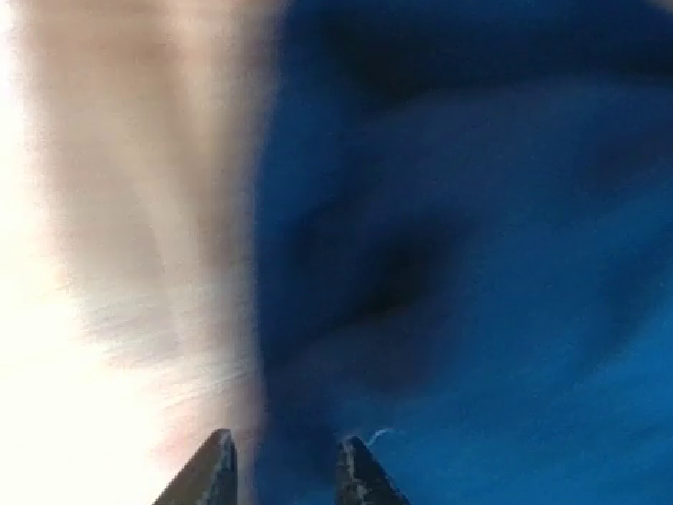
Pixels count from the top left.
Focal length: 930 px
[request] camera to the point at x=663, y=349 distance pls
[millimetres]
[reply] 168 mm
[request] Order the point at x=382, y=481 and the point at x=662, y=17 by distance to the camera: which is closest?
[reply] the point at x=382, y=481
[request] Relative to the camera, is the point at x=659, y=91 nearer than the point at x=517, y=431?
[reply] yes
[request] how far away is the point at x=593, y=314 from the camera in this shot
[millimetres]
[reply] 161 mm
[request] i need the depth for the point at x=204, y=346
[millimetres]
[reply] 161 mm
